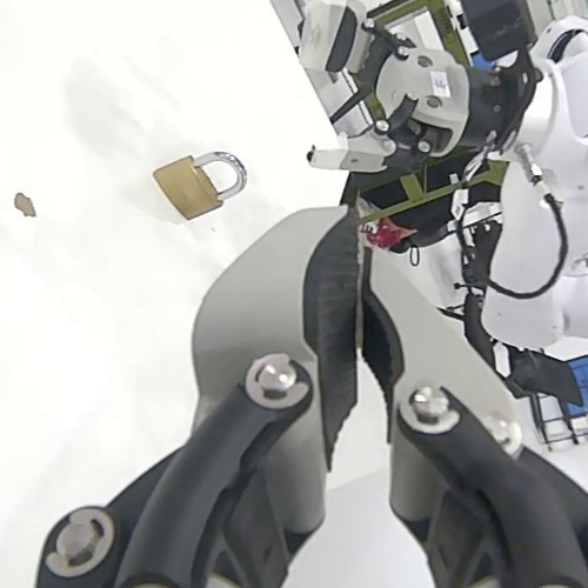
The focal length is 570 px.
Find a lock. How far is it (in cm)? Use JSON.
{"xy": [200, 186], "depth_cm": 41.0}
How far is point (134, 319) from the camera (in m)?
0.347
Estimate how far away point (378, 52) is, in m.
0.388
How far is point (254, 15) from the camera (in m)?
0.693
